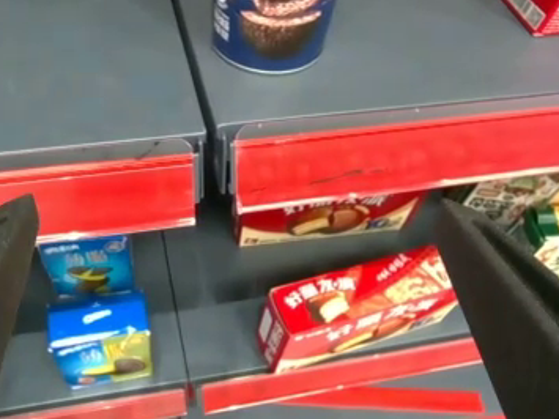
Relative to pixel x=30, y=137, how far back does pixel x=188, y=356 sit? approx. 376 millimetres
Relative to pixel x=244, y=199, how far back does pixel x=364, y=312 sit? approx. 308 millimetres
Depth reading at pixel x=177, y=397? approx. 599 millimetres
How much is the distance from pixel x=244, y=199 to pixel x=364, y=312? approx. 349 millimetres
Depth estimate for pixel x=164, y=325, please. approx. 629 millimetres
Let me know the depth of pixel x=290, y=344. approx. 555 millimetres
